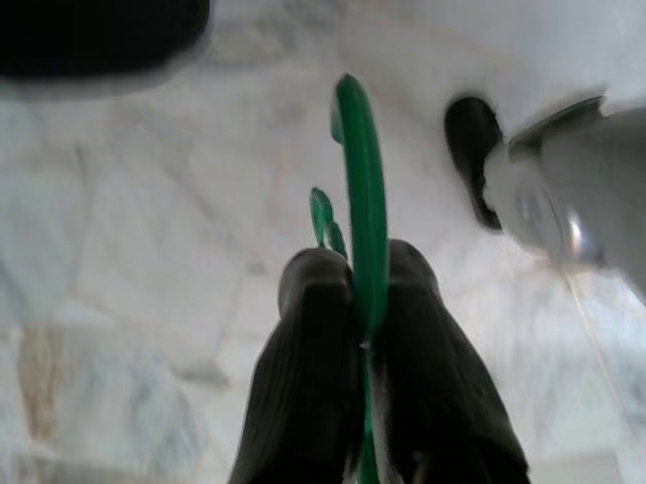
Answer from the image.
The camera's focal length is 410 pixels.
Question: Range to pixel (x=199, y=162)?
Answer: 66.3 cm.

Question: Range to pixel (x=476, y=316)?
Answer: 63.3 cm.

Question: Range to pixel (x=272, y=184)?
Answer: 64.3 cm.

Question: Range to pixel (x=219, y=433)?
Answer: 79.5 cm.

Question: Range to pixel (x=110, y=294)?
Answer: 80.2 cm.

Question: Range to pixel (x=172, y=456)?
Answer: 83.8 cm.

